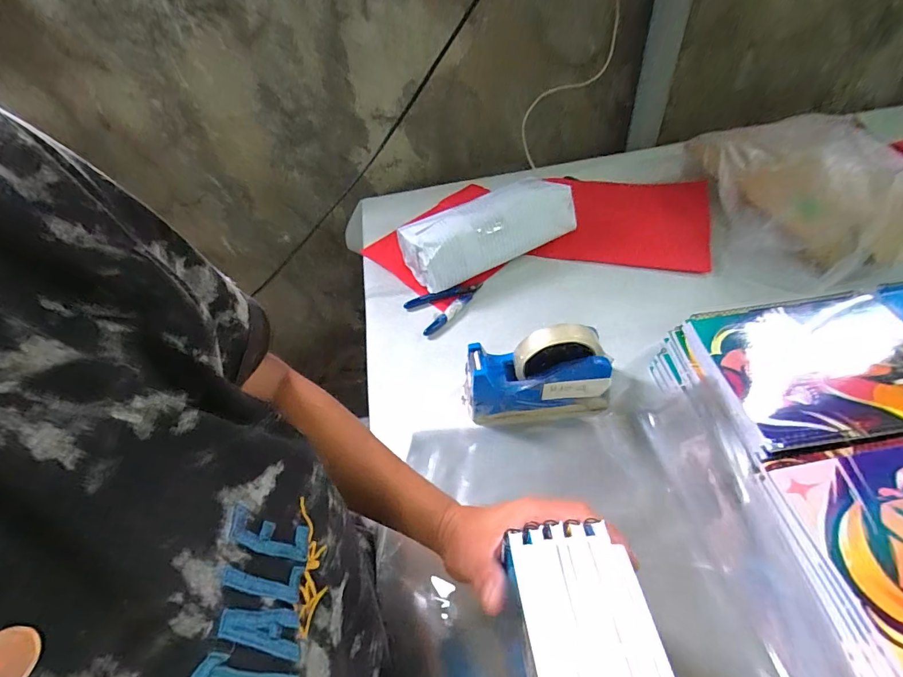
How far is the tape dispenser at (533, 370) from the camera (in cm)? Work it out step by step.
Edge pixels: (465, 386), (612, 361)
Physical size across the view ≈ 16.4 cm
Size in the image = √((612 - 465)² + (386 - 361)²) = 149 px
Focal length ≈ 430 px
Depth = focal length · physical size / size in the image = 430 · 16.4 / 149 = 47.3 cm
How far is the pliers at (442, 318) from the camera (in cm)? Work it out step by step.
Edge pixels: (424, 329), (478, 289)
Physical size across the view ≈ 9.9 cm
Size in the image = √((478 - 424)² + (329 - 289)²) = 67 px
Depth = focal length · physical size / size in the image = 430 · 9.9 / 67 = 63.5 cm
